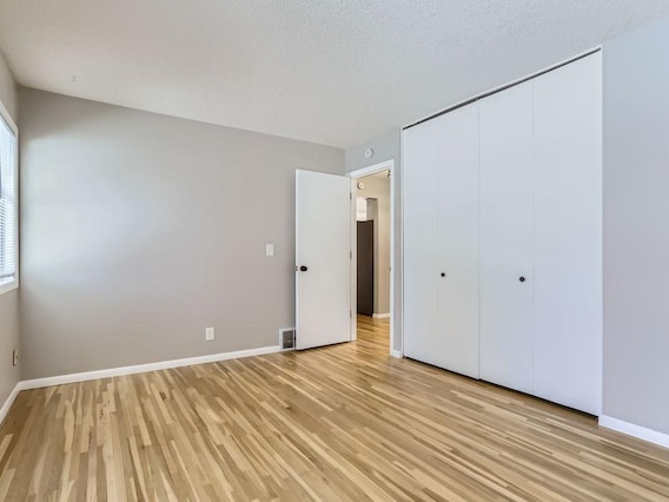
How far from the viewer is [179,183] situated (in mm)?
3733

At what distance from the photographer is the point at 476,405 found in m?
2.76

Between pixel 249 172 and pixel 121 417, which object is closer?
pixel 121 417

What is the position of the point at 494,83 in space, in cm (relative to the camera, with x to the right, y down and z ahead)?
(126, -133, 305)

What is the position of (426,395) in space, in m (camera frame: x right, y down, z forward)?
(0.71, 1.12, 2.96)

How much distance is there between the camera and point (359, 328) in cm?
563

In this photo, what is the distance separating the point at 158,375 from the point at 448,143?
3415 mm

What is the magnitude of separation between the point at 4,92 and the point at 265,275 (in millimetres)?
2641

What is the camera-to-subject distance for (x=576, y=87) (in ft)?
8.69

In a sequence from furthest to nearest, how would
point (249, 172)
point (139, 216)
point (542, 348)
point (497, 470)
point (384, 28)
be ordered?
point (249, 172)
point (139, 216)
point (542, 348)
point (384, 28)
point (497, 470)

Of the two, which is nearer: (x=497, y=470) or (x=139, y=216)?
(x=497, y=470)

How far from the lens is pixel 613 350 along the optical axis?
2417 mm

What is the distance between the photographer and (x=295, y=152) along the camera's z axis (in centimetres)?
449

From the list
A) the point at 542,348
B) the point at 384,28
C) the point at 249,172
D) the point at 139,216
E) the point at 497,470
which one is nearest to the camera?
the point at 497,470

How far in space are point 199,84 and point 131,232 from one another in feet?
4.91

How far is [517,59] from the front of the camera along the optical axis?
2.68 m

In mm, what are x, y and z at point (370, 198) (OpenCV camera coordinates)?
(629, -929, 6750)

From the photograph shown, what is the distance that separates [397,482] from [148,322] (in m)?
2.74

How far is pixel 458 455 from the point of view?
2071mm

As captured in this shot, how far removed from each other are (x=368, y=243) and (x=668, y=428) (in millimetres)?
5039

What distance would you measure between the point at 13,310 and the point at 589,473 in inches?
152

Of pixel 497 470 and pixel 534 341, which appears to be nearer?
pixel 497 470

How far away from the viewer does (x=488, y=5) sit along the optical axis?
208 centimetres
